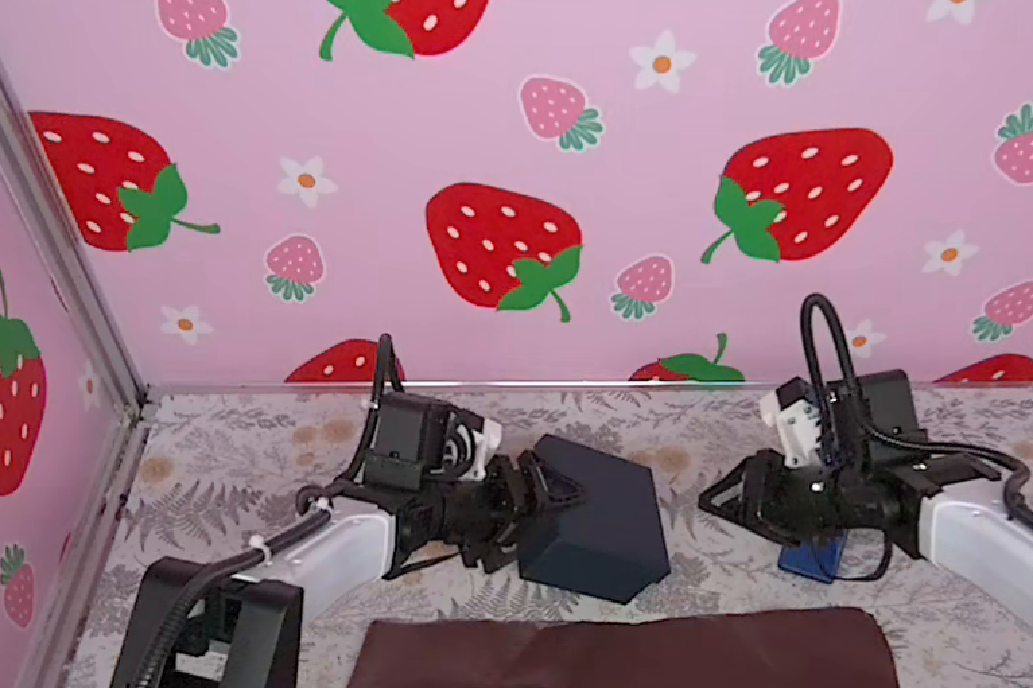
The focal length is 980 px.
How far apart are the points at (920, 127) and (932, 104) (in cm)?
2.6
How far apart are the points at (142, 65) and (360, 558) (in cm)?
57.4
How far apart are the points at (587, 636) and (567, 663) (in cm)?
3.5
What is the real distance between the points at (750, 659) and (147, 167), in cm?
81.2
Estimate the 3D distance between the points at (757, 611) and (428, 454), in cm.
41.1
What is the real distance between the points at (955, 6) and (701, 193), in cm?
29.3
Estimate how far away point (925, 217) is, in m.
1.107
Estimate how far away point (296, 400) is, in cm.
123.7
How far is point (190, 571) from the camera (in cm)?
56.9
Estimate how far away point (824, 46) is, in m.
0.952
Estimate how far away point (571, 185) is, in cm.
106.3
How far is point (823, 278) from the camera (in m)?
1.143
